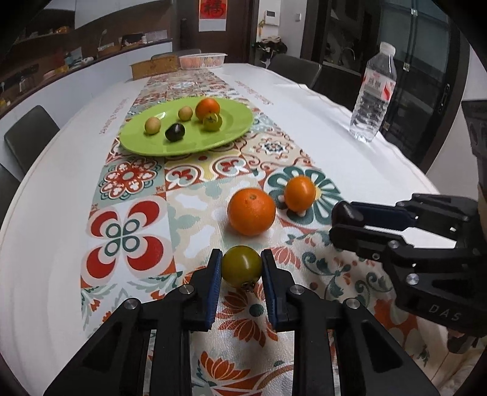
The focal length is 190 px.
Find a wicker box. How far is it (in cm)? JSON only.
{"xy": [155, 68], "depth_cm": 68.3}
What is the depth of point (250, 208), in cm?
13.7
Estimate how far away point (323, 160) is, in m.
0.240
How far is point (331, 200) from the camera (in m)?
0.189
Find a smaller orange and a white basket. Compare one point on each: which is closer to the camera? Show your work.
Smaller orange: pixel (300, 193), depth ≈ 15.9 cm
White basket: pixel (202, 59), depth ≈ 70.2 cm
Comparison: 15.9 < 70.2
Closer to the camera: smaller orange
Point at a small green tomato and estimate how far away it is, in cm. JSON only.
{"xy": [242, 266], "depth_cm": 10.6}
